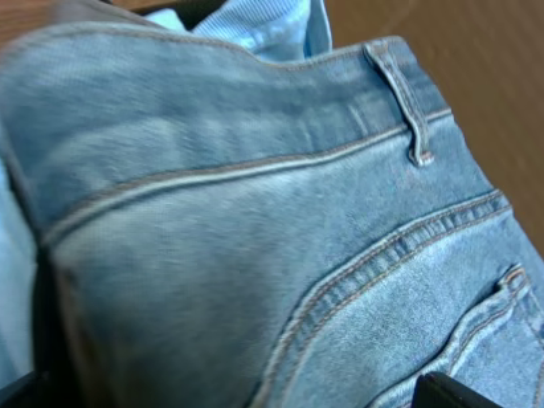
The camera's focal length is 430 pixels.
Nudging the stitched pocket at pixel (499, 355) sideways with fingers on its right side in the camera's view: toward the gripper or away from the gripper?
toward the gripper
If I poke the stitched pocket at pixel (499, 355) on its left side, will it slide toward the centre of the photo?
no
